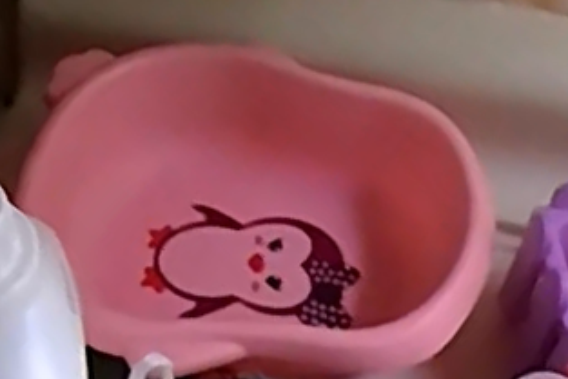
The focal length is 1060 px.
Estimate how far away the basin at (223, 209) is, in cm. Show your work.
Edges: (18, 203), (492, 206)
Actual size ≈ 30.9 cm
Apparent size = √((492 − 18)² + (206 − 203)²) = 474 px
Distance from the camera = focal length × actual size / apparent size = 1060 × 30.9 / 474 = 69.1 cm
